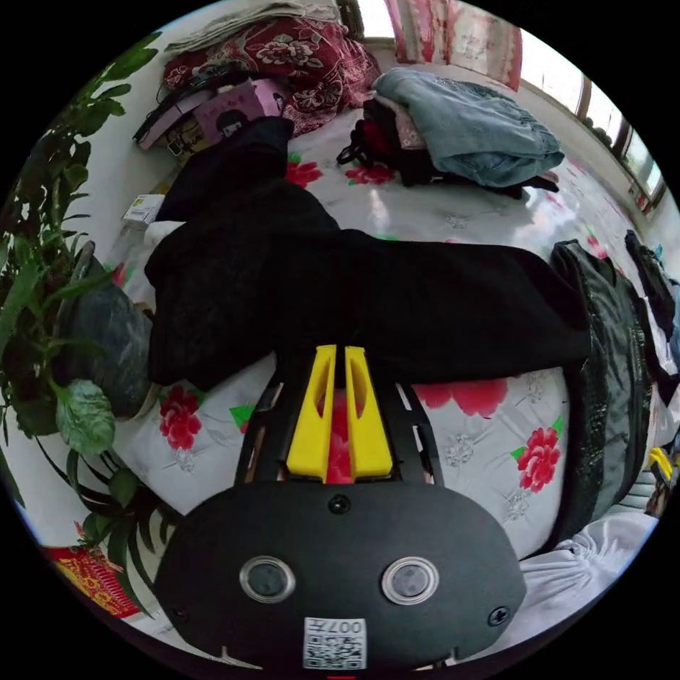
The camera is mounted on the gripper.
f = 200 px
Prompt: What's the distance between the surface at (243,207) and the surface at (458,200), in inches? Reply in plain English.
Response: In the real scene, the surface at (243,207) and the surface at (458,200) are separated by 12 in, point to point.

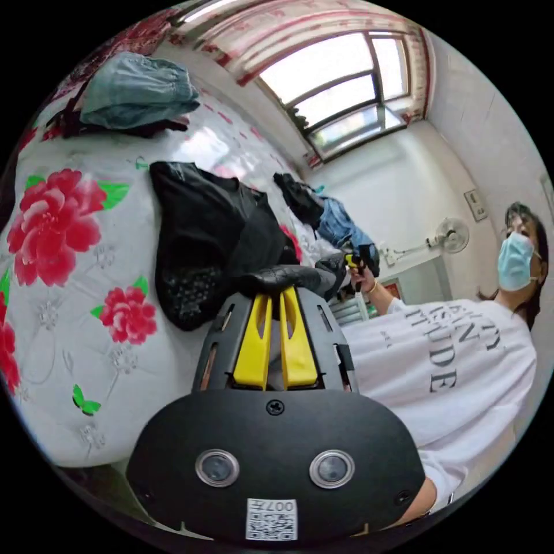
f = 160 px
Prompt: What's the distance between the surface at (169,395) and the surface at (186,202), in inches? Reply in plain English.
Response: In the real scene, the surface at (169,395) and the surface at (186,202) are separated by 13 in, point to point.

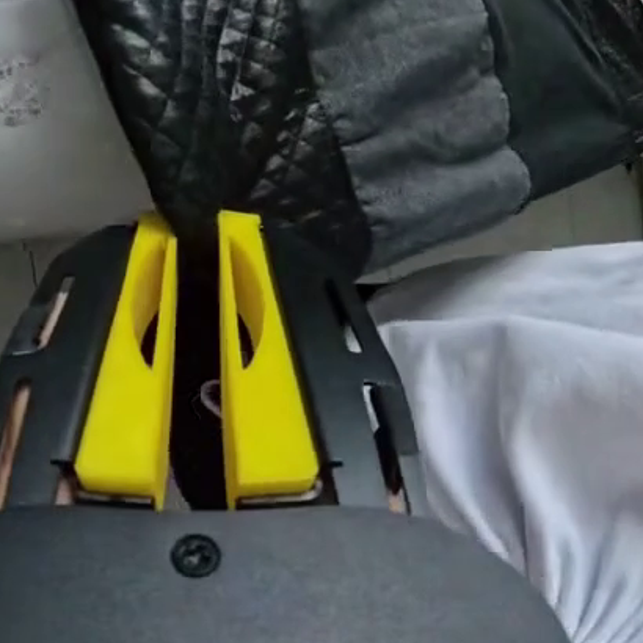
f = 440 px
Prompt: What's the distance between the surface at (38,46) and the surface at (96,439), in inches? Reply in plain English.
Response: In the real scene, the surface at (38,46) and the surface at (96,439) are separated by 7 in, point to point.

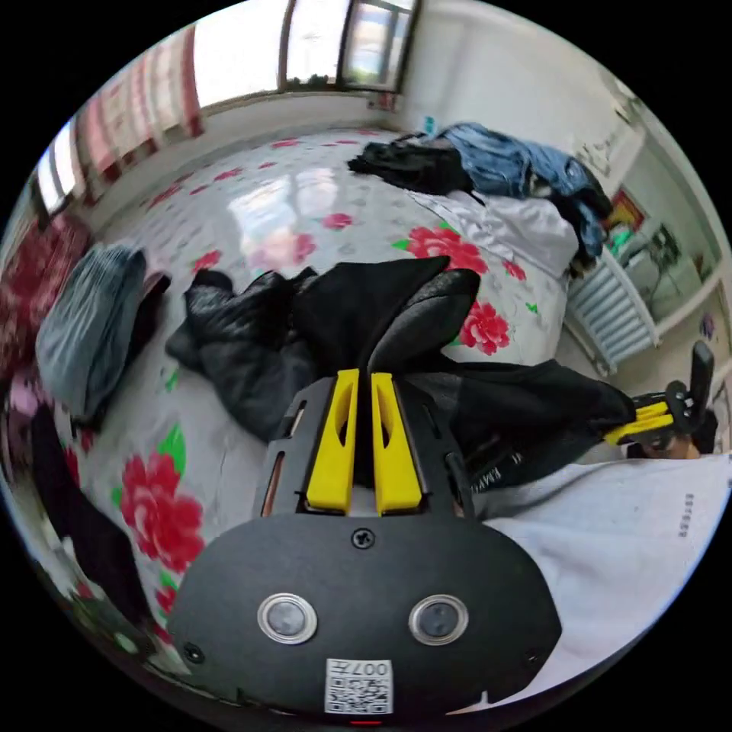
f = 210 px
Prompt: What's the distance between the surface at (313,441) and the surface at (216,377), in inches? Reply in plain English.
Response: In the real scene, the surface at (313,441) and the surface at (216,377) are separated by 9 in, point to point.

